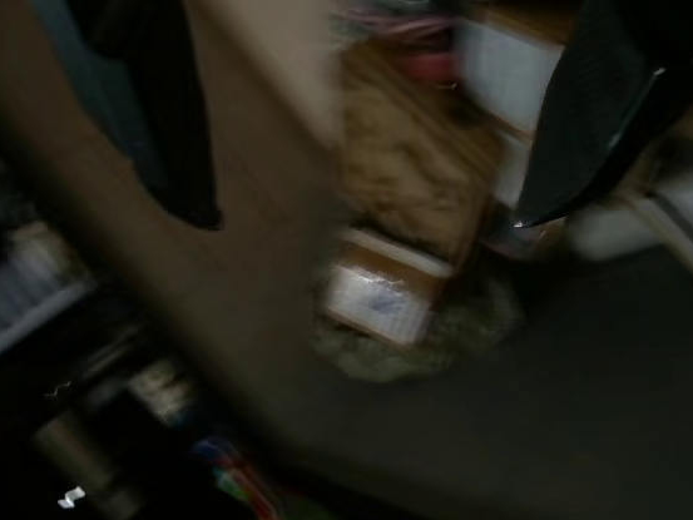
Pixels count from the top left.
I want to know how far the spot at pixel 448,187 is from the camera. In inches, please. around 33.0 in
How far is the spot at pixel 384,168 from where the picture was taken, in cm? around 87.1 cm
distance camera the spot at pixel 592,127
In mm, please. around 84 mm
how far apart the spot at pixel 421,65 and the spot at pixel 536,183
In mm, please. around 812 mm
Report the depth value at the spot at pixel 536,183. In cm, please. around 10.8 cm
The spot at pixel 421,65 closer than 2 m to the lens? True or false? true
